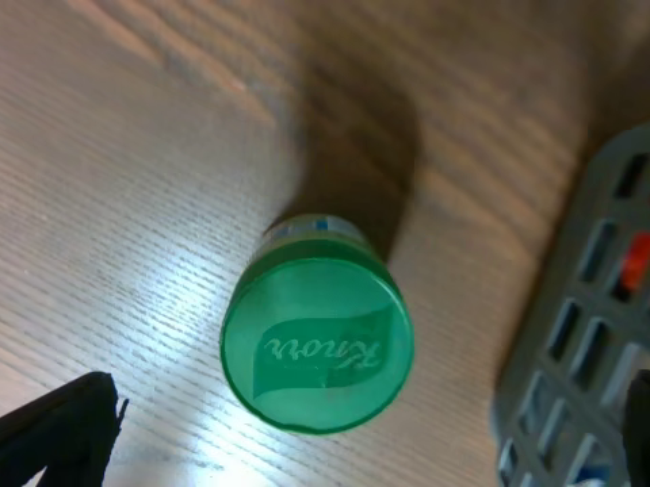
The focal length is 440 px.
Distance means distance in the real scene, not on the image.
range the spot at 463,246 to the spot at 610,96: 10.4 cm
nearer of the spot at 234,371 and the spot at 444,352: the spot at 234,371
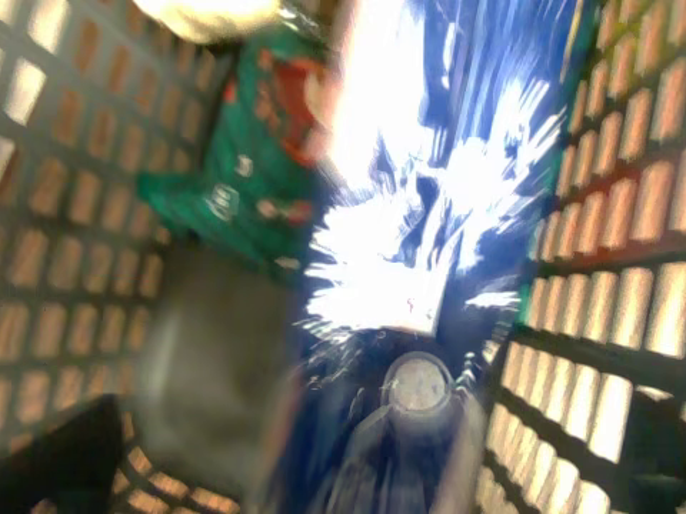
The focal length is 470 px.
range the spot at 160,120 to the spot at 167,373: 15.8 cm
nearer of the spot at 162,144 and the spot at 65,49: the spot at 65,49
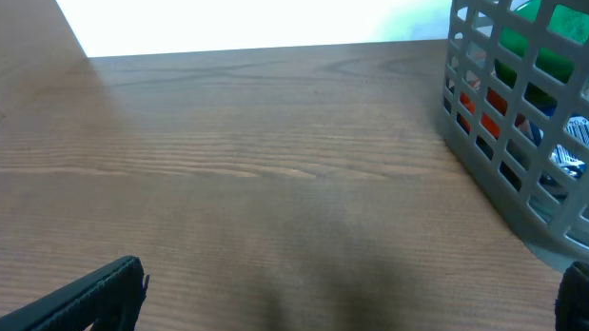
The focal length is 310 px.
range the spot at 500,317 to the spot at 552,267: 6.4 cm
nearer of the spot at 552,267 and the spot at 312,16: the spot at 552,267
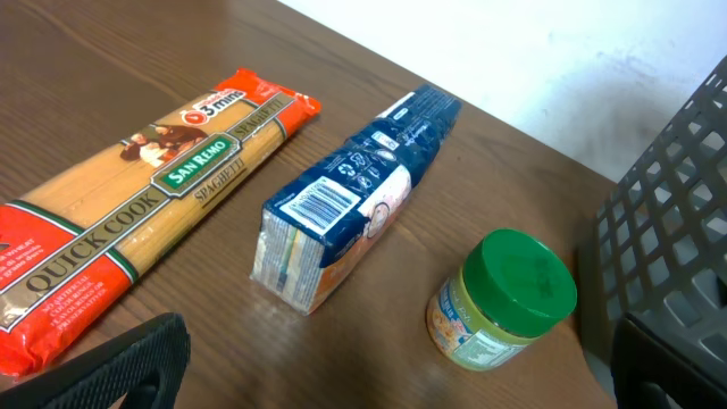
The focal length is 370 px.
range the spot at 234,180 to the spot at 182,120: 6.8 cm
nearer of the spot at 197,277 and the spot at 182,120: the spot at 197,277
